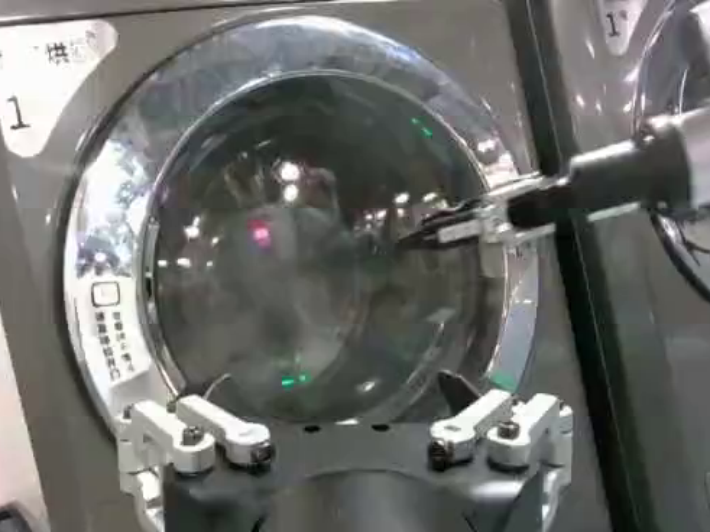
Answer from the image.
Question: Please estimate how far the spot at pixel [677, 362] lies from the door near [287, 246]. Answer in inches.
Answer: 23.4 in

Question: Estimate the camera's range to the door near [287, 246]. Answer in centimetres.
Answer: 55.6 cm

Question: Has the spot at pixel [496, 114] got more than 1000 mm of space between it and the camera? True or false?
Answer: false

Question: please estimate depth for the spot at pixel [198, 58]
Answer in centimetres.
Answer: 45.6 cm

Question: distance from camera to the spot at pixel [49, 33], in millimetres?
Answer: 426 mm

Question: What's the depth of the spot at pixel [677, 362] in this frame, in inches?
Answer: 28.7 in

